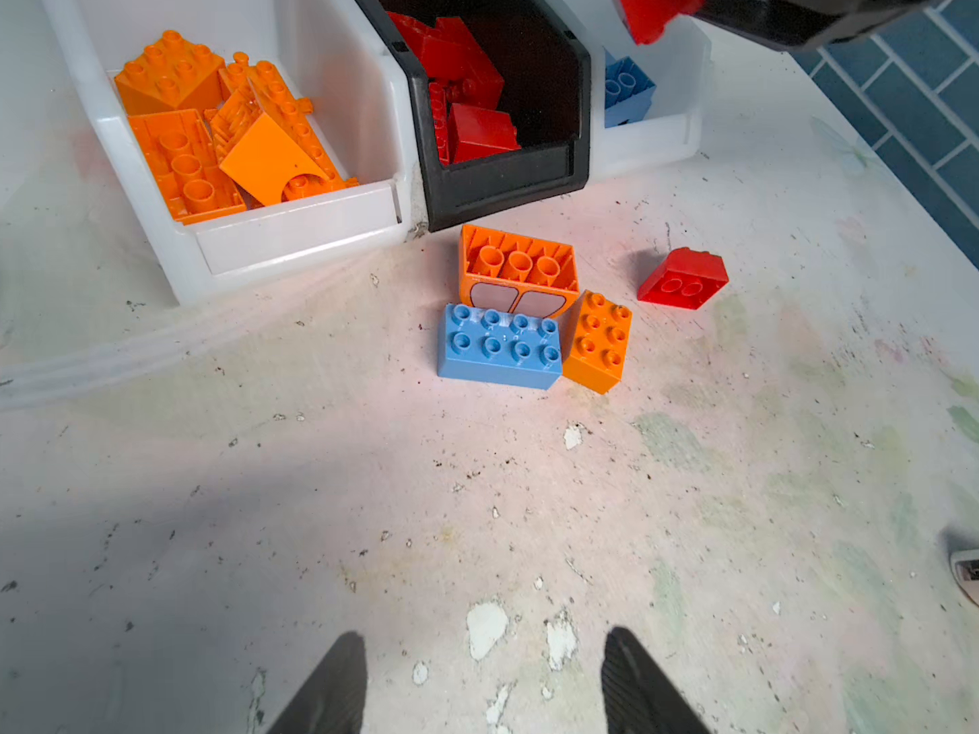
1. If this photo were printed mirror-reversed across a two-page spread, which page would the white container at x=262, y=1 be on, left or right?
right
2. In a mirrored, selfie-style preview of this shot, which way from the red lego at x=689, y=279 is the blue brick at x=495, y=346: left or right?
right
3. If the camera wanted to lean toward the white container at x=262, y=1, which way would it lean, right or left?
left
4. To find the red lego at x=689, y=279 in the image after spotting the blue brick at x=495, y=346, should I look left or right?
right
